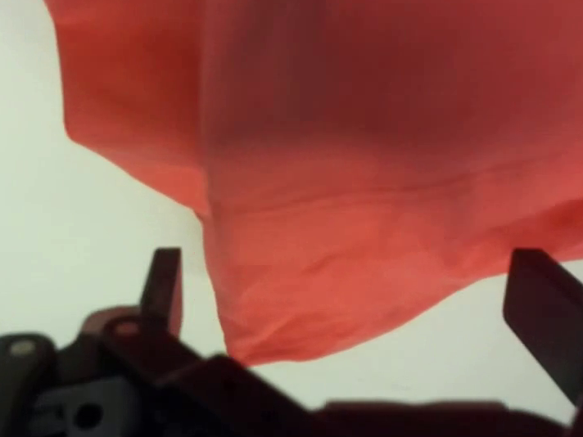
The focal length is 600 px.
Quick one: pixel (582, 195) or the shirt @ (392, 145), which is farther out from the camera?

pixel (582, 195)

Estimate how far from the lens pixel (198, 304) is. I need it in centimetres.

about 31cm

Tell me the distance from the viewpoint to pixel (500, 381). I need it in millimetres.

about 350mm

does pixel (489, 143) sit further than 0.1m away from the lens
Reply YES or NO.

YES

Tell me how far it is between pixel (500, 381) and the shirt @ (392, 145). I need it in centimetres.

about 22cm

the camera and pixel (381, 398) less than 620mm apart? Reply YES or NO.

YES

